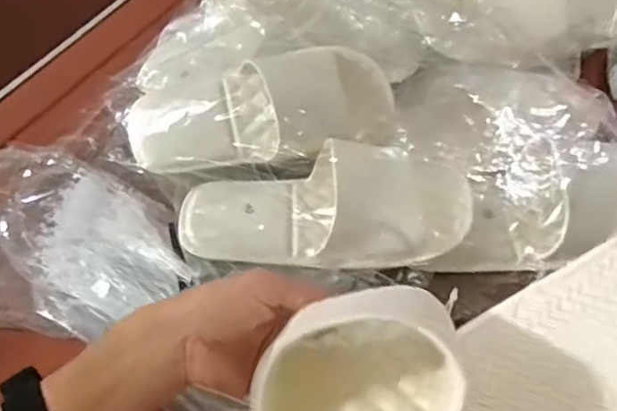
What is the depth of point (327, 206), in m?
0.467
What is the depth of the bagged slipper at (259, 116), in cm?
54.2
